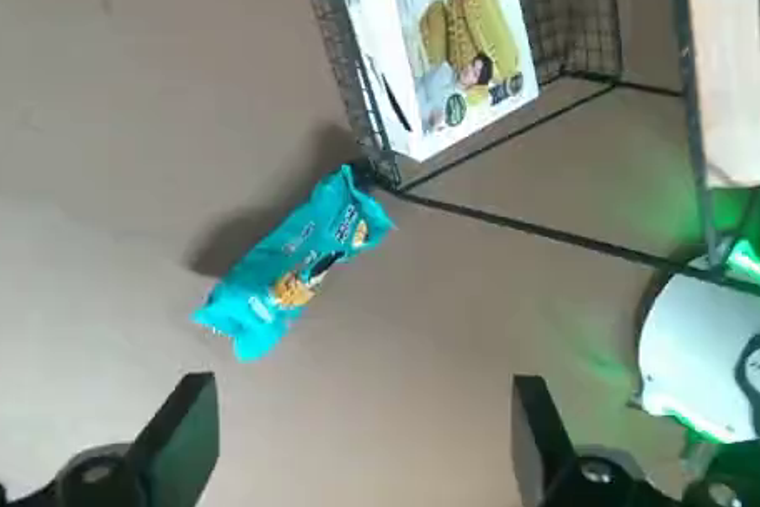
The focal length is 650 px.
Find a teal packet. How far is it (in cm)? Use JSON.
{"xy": [265, 289], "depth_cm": 35.5}
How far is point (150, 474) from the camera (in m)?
0.107
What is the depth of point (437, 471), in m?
0.513
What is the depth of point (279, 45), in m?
0.364
